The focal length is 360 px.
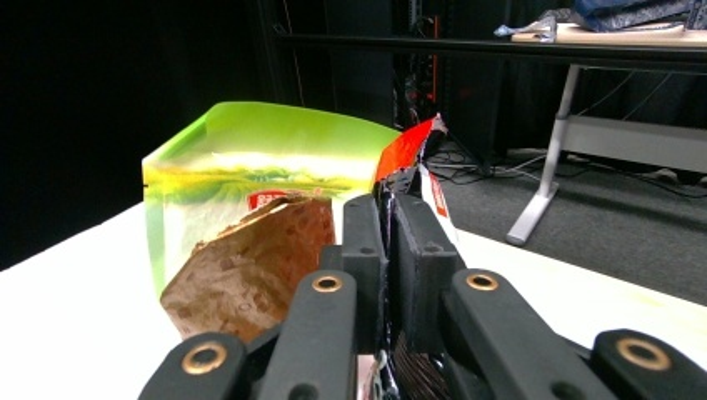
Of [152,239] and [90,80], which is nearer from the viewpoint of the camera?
[152,239]

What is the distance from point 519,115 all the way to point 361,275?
2.022 m

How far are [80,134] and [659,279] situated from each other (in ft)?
6.004

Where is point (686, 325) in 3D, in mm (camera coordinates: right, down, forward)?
(291, 110, 315)

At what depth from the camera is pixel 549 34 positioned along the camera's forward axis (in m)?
0.970

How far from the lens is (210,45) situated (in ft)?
4.206

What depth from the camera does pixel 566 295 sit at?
35.2cm

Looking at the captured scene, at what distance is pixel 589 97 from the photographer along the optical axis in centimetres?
153.5

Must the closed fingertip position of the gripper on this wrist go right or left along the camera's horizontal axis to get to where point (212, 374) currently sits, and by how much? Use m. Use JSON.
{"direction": "left", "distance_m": 0.029}

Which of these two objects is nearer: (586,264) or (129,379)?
(129,379)

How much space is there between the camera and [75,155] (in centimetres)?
102.1

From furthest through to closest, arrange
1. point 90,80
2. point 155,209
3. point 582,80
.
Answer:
point 582,80 → point 90,80 → point 155,209

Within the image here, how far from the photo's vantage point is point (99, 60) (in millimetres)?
1015

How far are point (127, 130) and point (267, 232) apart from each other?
3.923ft

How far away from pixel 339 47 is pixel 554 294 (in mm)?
1016

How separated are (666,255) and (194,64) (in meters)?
1.776

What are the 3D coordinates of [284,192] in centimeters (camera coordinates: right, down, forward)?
(-4.2, -0.4, 22.2)

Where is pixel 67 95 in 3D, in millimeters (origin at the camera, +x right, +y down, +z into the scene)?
(-772, -282, 974)

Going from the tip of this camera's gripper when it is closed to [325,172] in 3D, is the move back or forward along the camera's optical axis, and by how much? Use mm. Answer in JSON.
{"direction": "forward", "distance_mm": 115}

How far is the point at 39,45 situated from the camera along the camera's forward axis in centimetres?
90.2

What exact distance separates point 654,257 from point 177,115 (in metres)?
1.732

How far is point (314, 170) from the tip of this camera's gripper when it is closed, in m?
0.119

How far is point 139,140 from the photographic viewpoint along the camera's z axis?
1160 millimetres

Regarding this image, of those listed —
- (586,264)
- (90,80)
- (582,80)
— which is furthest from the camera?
(582,80)

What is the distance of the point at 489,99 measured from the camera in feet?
5.418

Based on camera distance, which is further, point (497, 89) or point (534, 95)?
point (534, 95)

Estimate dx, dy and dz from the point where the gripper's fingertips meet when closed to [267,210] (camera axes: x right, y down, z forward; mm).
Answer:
(-45, -2, 44)
